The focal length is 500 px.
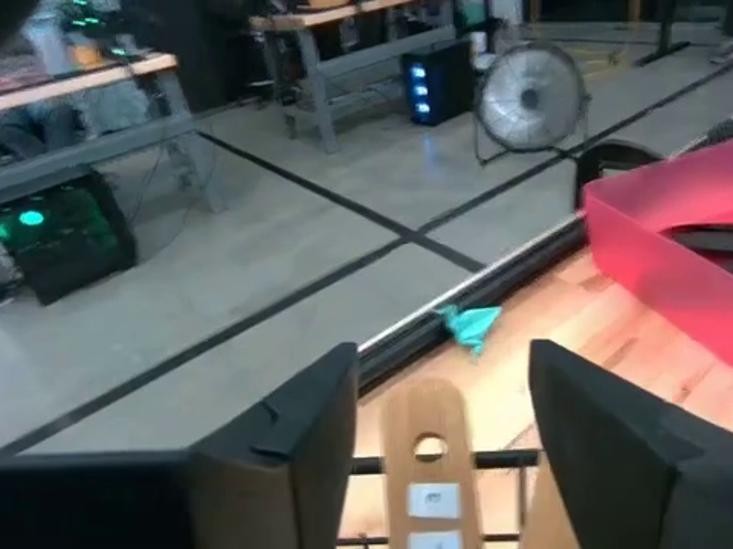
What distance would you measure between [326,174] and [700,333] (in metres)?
2.85

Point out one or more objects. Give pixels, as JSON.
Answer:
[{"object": "pale wooden spatula handle", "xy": [426, 444]}]

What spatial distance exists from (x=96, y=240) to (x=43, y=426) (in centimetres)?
98.6

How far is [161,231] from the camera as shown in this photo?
9.103 feet

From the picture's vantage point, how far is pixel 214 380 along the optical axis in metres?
1.69

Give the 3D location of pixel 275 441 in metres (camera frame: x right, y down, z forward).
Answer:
(-0.011, 0.021, 0.064)

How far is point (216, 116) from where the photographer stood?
4.78 m

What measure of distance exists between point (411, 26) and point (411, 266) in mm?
2146

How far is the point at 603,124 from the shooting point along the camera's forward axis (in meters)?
2.90

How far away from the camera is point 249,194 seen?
9.783 feet

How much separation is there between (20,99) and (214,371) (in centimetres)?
148.2

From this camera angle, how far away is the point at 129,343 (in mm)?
1954

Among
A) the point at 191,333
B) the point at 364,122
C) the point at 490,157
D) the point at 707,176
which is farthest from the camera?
the point at 364,122

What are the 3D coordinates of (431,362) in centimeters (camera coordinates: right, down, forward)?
(4.8, 6.4, 35.7)

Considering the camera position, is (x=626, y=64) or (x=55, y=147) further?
(x=626, y=64)

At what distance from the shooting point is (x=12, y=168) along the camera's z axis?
88.88 inches

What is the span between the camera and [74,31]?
2.60 m

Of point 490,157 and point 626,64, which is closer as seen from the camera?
point 490,157
